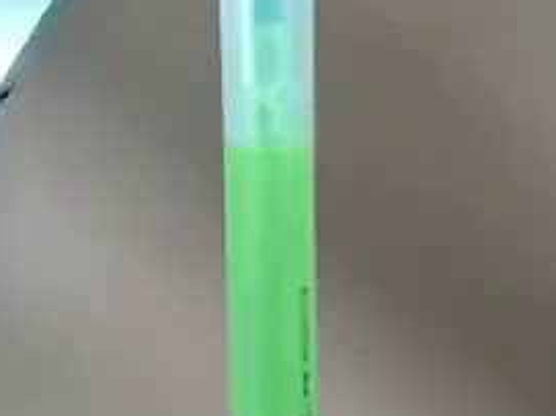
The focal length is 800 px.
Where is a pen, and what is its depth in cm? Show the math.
Pixel: (271, 251)
Edges: (226, 285), (315, 284)
Span in pixels = √((315 - 226)² + (285 - 284)²) = 89 px
Actual span ≈ 1.5 cm
Distance from the camera = focal length · actual span / span in pixels = 800 · 1.5 / 89 = 13.5 cm
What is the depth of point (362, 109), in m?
0.507
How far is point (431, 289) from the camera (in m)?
0.502
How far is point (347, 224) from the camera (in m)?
0.509
